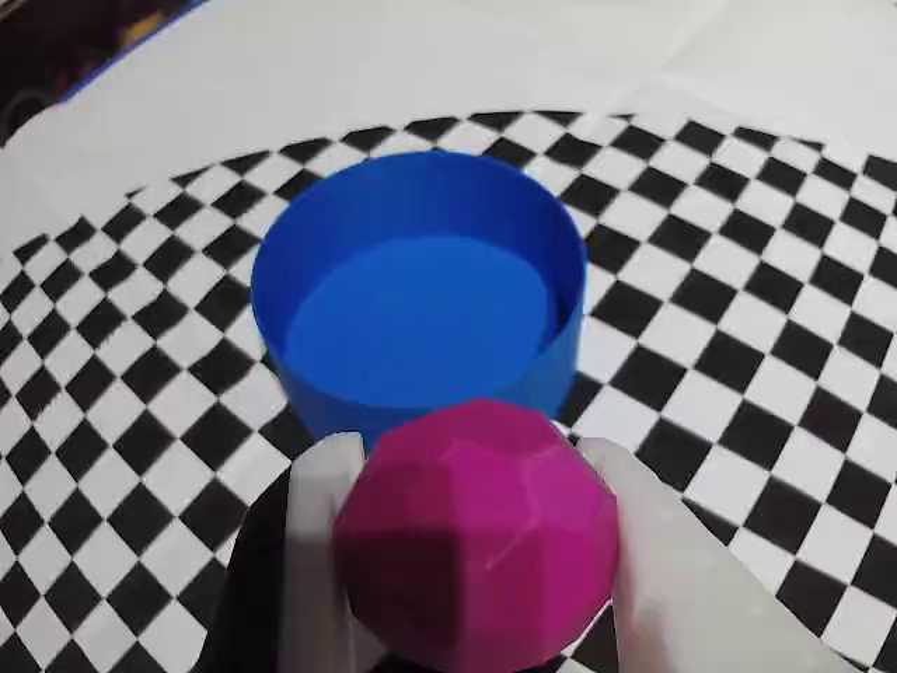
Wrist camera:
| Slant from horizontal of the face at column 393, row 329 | 1 deg |
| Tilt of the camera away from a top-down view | 37 deg |
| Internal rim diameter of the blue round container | 4 in |
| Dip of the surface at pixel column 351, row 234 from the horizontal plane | 88 deg |
